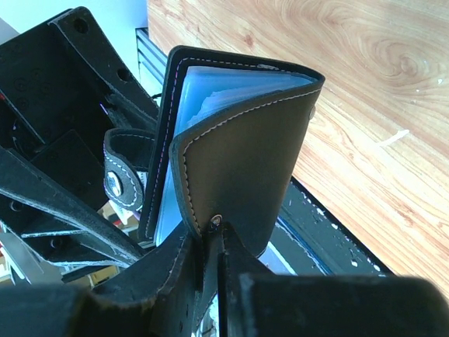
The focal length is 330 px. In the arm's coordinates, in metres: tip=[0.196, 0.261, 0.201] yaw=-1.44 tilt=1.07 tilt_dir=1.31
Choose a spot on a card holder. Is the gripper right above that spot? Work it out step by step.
Card holder: at (234, 154)
Spot straight below the gripper: (445, 139)
Gap right in the image ≈ 0.013 m (measured in the arm's xy plane; from this camera angle, the point appears left of the landing spot)
Gap up in the image ≈ 0.038 m (measured in the arm's xy plane; from this camera angle, the point appears below the landing spot)
Image right, in the arm's axes = (cos(yaw), sin(yaw)) = (cos(-1.44), sin(-1.44)) = (0.130, -0.991)
Image up, in the arm's axes = (-sin(yaw), cos(yaw)) = (0.991, 0.130)
Move = gap right × image right + gap up × image up = 0.013 × (0.130, -0.991) + 0.038 × (0.991, 0.130) = (0.039, -0.008) m
Target = tip + move = (0.196, 0.261) + (0.039, -0.008) = (0.235, 0.253) m
Length of the move = √(0.039² + (-0.008)²) = 0.040 m
Lined up (within 0.02 m)? 0.040 ≥ 0.02, so no
